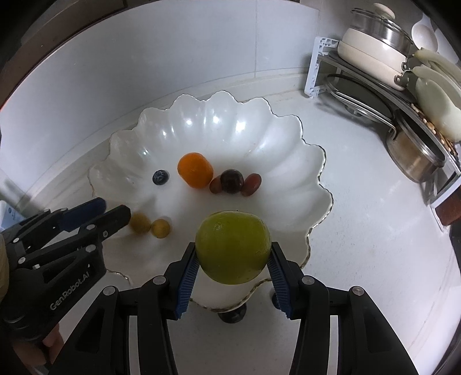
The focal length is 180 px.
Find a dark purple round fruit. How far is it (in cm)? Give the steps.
Position in the image: (231, 177)
Edges: (229, 169), (234, 193)
Size in pixels = sqrt((234 - 229)**2 + (193 - 169)**2) = 25 px
Actual size ~ 2.9 cm
Depth = focal length * actual size / size in pixels = 180 * 2.9 / 25 = 20.9 cm
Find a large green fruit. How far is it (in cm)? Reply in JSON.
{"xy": [232, 241], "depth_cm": 9.1}
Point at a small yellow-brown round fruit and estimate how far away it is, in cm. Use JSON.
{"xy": [160, 228], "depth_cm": 18.5}
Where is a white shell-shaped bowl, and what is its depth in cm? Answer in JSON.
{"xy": [244, 137], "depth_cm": 25.4}
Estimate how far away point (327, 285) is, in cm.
16.7
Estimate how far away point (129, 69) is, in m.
0.189
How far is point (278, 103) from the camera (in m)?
0.345
